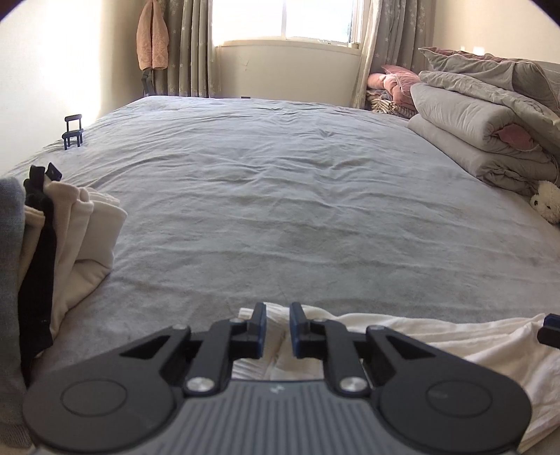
What is the distance between the camera and pixel (476, 324) (centimetres)?
=> 18.8 cm
What is the depth value of pixel (257, 36) (centimetres)?
=> 182.6 cm
Okay, pixel (160, 166) versus pixel (440, 282): which one's closer to the camera?
=> pixel (440, 282)
Tell me the distance from the viewpoint to pixel (54, 191). In centimetres, please.
=> 14.8 cm
More than 15 cm between the camera and pixel (391, 218)?
=> yes
Range to pixel (475, 266) (centimetres)?
=> 27.5 cm
How far is pixel (440, 282) to pixel (476, 324) (centimetres)?
=> 7.1 cm
